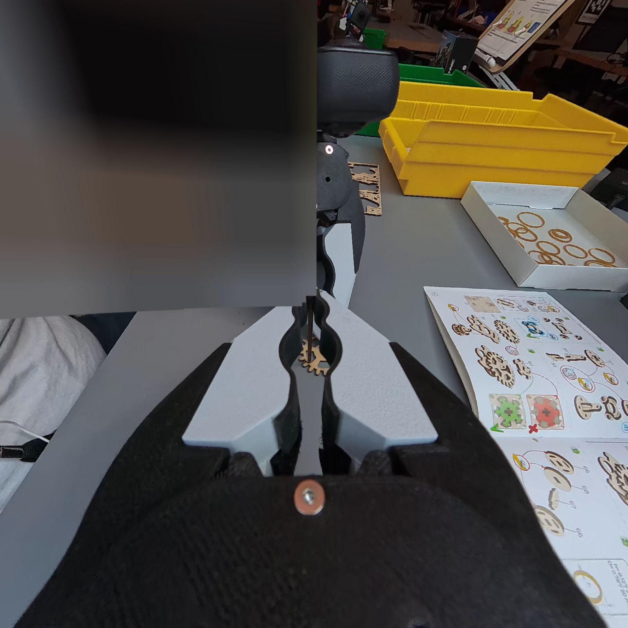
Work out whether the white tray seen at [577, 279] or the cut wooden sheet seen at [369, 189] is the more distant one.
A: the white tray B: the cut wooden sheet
B: the cut wooden sheet
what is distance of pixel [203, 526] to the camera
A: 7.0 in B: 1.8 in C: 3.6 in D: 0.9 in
B: 1.8 in
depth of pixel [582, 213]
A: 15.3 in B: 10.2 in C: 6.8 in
A: 15.3 in
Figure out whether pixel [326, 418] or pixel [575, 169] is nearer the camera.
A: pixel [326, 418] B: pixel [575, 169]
A: pixel [326, 418]
